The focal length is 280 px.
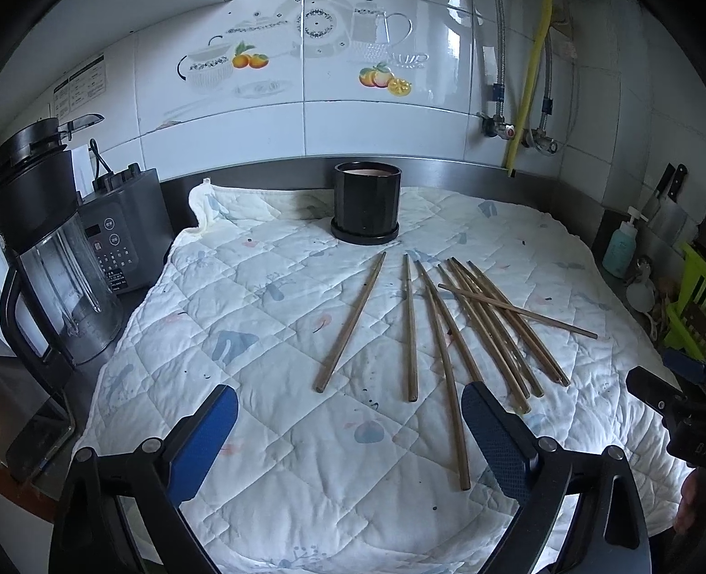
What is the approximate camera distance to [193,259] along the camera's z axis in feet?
1.268

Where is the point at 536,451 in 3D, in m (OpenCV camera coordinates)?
(0.054, 0.046, 0.058)

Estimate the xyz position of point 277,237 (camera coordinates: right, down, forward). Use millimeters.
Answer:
(-124, -83, 443)

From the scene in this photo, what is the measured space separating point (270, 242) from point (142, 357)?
0.258 metres

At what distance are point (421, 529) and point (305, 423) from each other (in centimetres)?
11.9

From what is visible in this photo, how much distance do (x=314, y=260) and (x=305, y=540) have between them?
330 mm

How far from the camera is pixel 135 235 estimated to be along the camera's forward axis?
29.8cm

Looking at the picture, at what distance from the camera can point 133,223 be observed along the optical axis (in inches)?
11.48

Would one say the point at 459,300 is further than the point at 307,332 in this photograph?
Yes

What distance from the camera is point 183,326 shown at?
27.3 centimetres

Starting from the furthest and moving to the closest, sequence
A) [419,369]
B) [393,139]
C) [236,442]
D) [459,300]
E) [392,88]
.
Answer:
[393,139], [392,88], [459,300], [419,369], [236,442]

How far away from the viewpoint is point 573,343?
0.849ft

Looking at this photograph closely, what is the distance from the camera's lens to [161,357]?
0.235m

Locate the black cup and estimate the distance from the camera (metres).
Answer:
(366,199), 0.390 metres

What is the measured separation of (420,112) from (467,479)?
0.565m

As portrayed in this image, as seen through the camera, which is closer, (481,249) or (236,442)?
(236,442)

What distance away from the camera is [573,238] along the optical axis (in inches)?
18.32

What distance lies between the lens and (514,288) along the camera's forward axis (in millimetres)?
345
